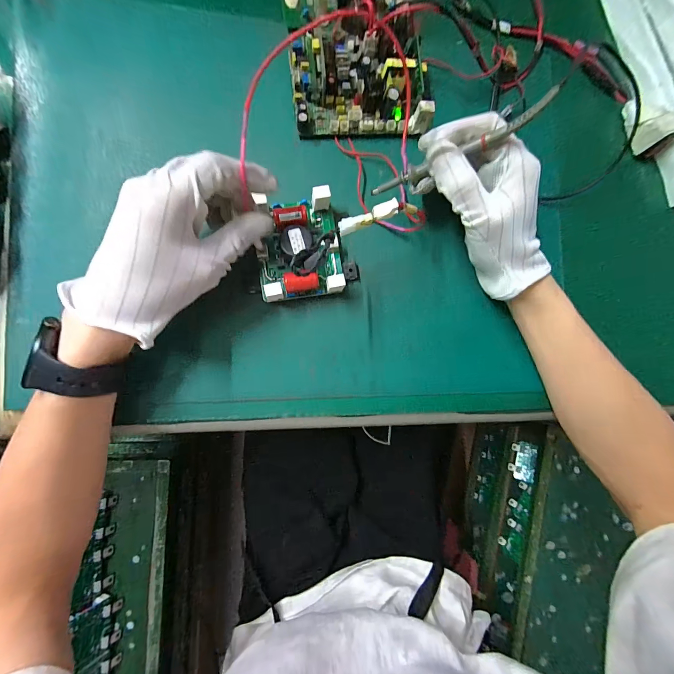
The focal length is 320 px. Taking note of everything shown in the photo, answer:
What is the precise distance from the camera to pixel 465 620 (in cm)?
44.1

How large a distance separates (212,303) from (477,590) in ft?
2.972

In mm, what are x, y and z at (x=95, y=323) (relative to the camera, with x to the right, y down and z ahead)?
(-146, -8, 196)

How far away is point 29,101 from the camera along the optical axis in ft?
0.879

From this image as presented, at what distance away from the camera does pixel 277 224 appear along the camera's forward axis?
0.855ft

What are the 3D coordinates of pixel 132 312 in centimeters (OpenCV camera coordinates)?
(-12.8, -1.6, 20.2)

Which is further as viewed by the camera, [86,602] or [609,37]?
[86,602]

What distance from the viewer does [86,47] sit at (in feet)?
0.908

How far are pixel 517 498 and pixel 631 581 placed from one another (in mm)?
594

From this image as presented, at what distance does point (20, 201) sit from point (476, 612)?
763mm

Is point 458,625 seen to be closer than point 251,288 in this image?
No

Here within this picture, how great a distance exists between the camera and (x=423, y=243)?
1.018 ft

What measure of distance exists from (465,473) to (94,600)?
87.0 cm

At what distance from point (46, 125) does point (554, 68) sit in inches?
19.31

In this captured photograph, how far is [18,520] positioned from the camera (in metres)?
0.228

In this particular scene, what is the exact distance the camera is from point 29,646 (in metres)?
0.225

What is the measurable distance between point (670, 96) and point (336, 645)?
65.7cm

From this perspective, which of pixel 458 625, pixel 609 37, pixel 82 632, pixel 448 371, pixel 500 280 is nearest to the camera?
pixel 500 280

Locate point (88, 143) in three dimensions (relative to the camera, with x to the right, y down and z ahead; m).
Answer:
(-0.210, -0.164, 0.273)

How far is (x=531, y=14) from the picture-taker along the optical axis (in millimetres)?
347

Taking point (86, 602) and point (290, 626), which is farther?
point (86, 602)

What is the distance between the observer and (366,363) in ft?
0.968

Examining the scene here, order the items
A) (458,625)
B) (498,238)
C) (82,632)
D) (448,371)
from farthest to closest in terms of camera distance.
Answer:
(82,632)
(458,625)
(448,371)
(498,238)
